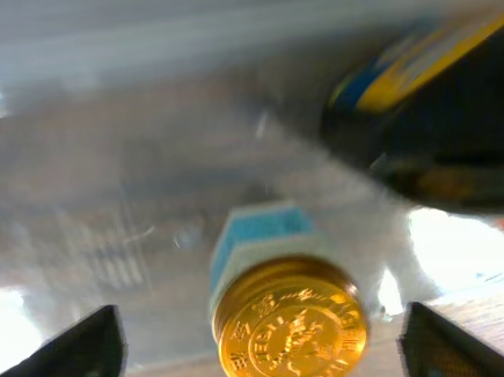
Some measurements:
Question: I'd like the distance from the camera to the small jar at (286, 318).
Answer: approximately 0.09 m

